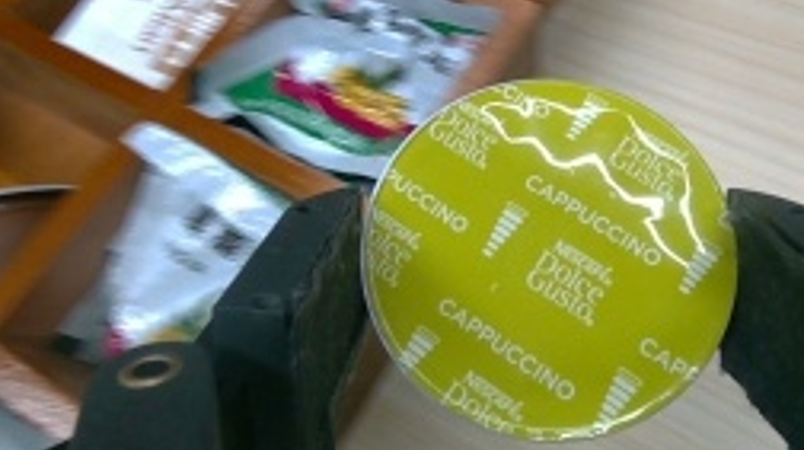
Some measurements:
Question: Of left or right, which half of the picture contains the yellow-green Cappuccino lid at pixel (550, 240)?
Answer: right

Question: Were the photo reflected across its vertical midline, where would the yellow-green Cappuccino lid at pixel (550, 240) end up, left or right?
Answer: left

